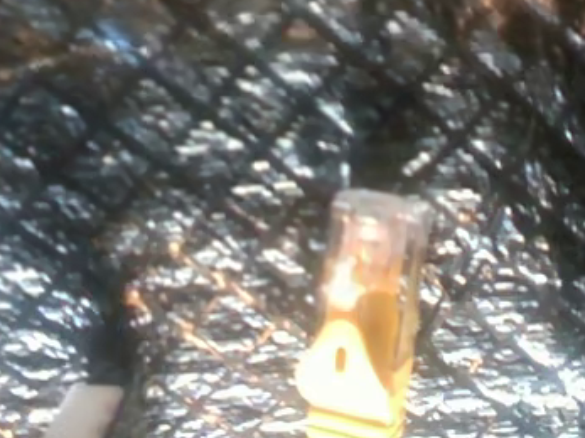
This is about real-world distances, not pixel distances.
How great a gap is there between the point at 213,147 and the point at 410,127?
0.024 metres

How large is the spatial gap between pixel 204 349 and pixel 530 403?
0.048 metres

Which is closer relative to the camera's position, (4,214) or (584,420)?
(4,214)

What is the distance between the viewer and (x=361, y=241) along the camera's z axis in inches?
4.98

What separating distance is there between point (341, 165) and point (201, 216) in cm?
1.9

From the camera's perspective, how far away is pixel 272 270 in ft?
0.443

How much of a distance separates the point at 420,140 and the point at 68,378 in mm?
56

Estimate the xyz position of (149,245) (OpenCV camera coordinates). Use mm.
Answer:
(-18, 3, 132)

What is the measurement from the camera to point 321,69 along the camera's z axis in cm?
12.3

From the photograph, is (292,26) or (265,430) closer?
(292,26)

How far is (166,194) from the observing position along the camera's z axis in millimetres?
129

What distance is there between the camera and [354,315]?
0.410 ft

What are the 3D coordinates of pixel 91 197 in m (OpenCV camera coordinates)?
(-0.024, -0.003, 0.128)

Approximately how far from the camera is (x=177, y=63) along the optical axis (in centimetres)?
12.1

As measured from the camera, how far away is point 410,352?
13.2 cm

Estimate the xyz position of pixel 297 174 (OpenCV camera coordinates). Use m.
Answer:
(0.001, -0.006, 0.129)

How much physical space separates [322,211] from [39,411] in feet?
0.153

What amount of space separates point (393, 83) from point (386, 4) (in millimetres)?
10

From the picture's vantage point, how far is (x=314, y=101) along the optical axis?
12.5 cm

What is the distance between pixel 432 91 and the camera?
0.125 m
